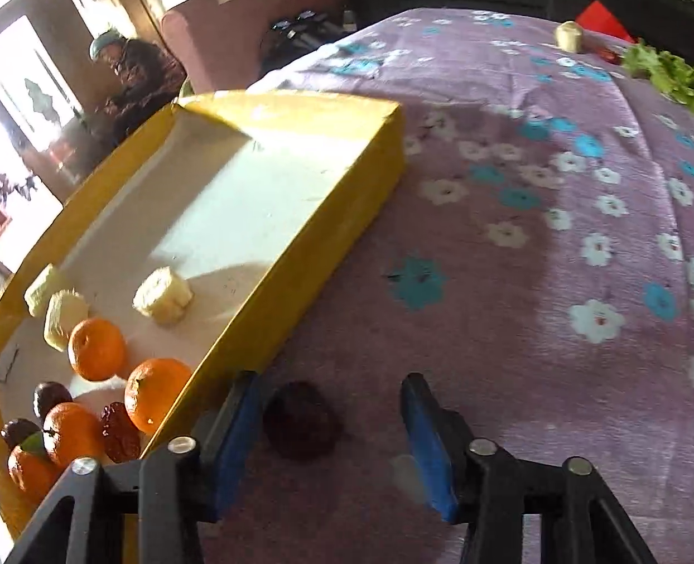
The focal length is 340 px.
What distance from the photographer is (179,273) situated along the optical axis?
184 millimetres

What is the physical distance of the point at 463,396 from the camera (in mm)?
119

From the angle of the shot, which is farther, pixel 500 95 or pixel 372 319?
pixel 500 95

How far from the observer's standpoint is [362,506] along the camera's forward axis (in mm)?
103

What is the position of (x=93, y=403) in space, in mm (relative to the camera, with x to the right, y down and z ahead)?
(-142, 68, 145)

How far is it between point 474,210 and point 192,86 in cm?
133.3

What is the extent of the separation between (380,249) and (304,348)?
0.060m

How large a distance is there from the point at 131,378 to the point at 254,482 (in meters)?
0.067

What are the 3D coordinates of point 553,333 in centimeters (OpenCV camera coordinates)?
(8.6, 2.1, 12.3)

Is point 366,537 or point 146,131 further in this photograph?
point 146,131

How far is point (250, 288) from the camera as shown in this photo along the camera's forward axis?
0.551 ft

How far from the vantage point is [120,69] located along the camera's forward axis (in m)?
1.425

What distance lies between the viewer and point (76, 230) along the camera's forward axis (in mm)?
219

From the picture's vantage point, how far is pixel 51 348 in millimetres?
174

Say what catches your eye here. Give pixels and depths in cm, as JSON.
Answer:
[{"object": "tray wall", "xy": [278, 292], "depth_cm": 12.6}, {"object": "dark date", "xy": [300, 428], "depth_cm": 10.9}, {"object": "purple flowered tablecloth", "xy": [528, 352], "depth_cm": 12.2}]

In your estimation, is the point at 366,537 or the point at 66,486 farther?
the point at 366,537

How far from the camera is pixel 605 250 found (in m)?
0.135

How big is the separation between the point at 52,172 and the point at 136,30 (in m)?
1.403
